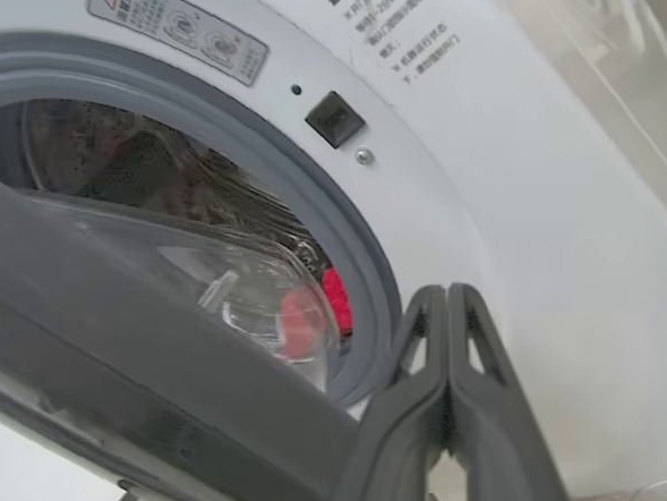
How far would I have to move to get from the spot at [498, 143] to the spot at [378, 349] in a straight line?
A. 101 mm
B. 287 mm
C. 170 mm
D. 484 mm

C

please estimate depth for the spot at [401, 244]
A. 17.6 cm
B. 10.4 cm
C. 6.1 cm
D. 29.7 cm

D

